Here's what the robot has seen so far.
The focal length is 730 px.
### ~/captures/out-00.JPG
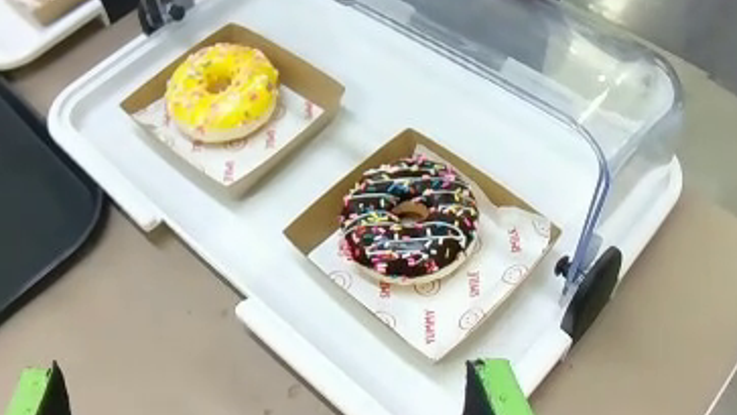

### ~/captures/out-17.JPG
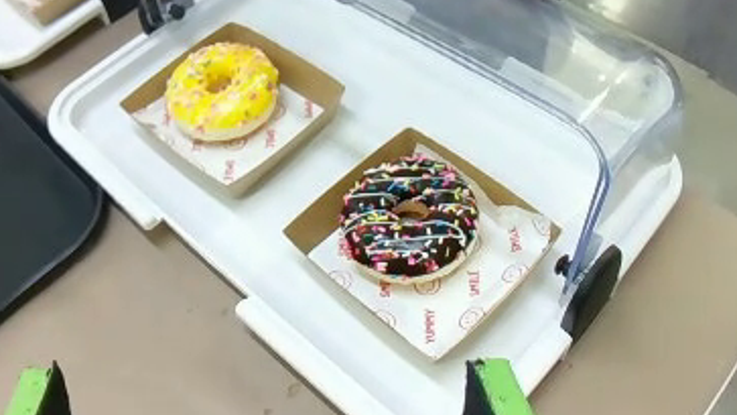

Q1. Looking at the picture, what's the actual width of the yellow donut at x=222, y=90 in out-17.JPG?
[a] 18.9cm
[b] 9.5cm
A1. b

